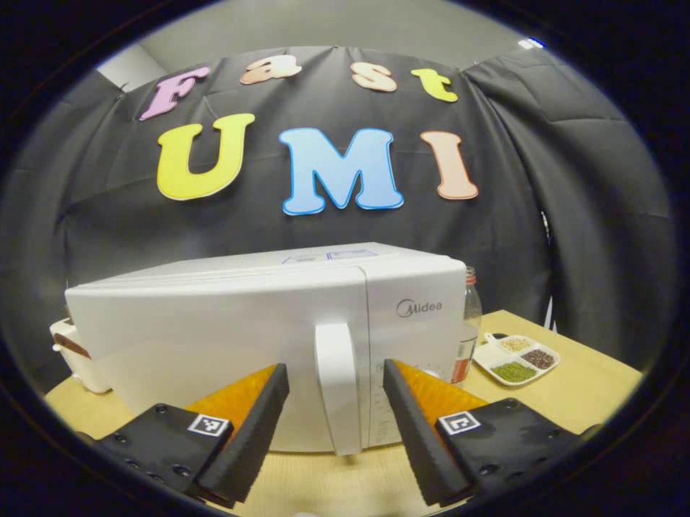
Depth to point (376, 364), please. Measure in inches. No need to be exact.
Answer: approx. 6in
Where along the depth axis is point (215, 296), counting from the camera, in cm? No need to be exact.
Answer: approx. 13cm
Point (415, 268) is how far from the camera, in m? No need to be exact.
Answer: approx. 0.15m
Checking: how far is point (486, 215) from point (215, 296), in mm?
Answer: approx. 827mm
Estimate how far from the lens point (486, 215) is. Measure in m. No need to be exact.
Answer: approx. 0.68m
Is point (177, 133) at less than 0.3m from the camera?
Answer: no
